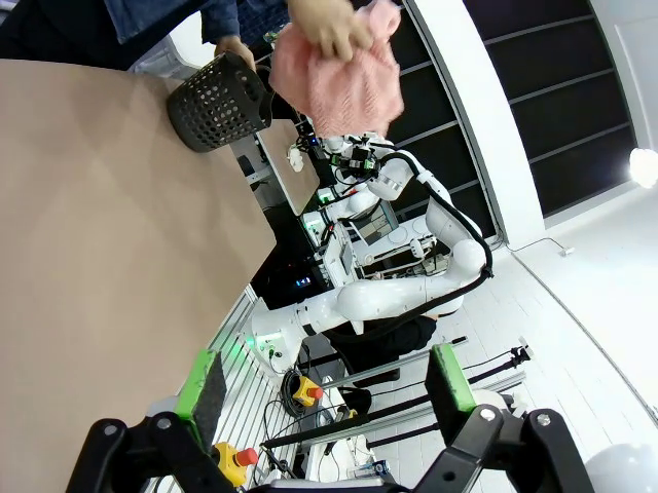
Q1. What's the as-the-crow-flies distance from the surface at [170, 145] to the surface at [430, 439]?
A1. Estimated: 249.9 cm.

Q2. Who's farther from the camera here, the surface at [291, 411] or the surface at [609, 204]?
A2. The surface at [609, 204] is the farther one.

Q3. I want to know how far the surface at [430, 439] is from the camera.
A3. I'd say 237.4 cm.

